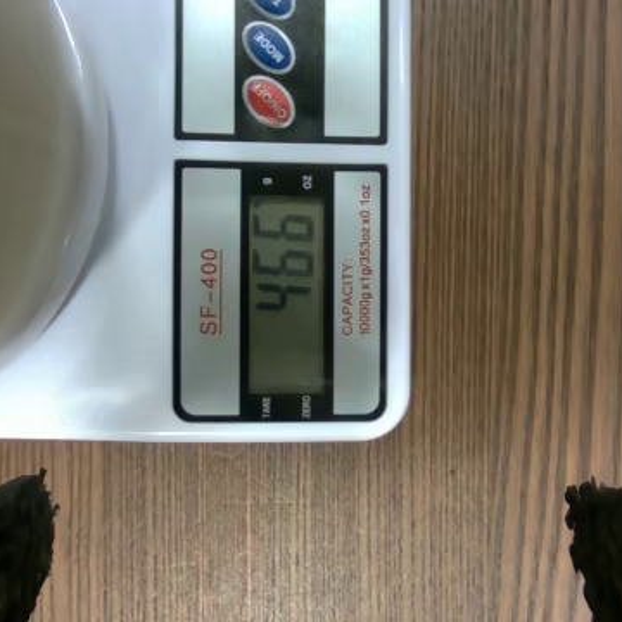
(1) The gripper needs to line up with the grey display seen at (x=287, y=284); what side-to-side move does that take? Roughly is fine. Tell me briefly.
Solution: About 1 centimetre left, I think.
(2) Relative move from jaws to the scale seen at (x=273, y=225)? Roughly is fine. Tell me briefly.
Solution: 1 centimetre left, 3 centimetres up and 7 centimetres forward, gripper frame.
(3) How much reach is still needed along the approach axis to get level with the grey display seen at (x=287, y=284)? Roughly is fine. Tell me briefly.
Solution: About 7 centimetres, forward only.
